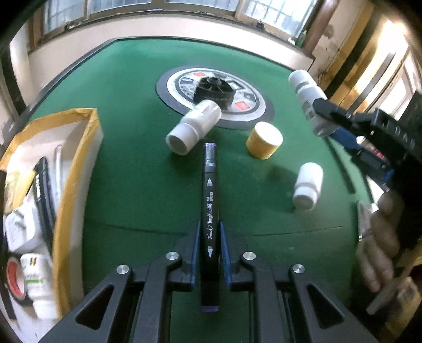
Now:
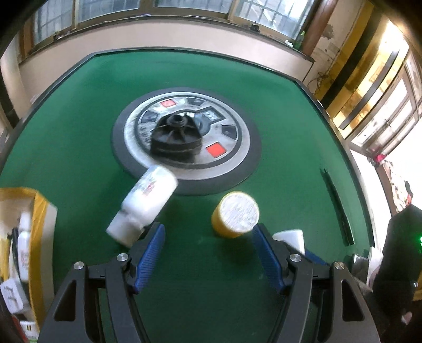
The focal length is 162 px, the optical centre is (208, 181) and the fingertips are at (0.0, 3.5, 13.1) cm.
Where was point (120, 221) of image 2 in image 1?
[181, 129]
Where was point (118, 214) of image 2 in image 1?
[177, 126]
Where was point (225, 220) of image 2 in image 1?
[260, 135]
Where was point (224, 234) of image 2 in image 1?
[258, 153]
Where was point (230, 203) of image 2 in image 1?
[262, 126]
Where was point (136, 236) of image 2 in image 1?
[194, 142]
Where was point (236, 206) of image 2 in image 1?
[266, 129]
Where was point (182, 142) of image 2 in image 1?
[221, 93]
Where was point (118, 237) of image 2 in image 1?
[180, 138]
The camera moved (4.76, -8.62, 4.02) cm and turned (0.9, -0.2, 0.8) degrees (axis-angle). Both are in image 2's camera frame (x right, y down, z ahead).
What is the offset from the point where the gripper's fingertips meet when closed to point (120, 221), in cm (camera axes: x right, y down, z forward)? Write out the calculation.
In image 1: (181, 129)
Lens distortion: too large to triangulate
Depth by eye ≈ 12.3 cm
Right of the camera ≈ -7.6 cm
Down from the camera ≈ 3.5 cm
Offset = (right, down, depth) - fingertips = (-7.6, 3.5, 12.3) - (0.0, 3.5, 13.1) = (-7.6, 0.0, -0.8) cm
Between the fingers? no
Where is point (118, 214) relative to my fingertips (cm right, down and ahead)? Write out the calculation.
In image 1: (177, 126)
Lens distortion: too large to triangulate
Depth by eye ≈ 12.8 cm
Right of the camera ≈ -8.1 cm
Down from the camera ≈ 3.0 cm
Offset = (right, down, depth) - fingertips = (-8.1, 3.0, 12.8) - (0.0, 3.5, 13.1) = (-8.1, -0.5, -0.3) cm
Between the fingers? no
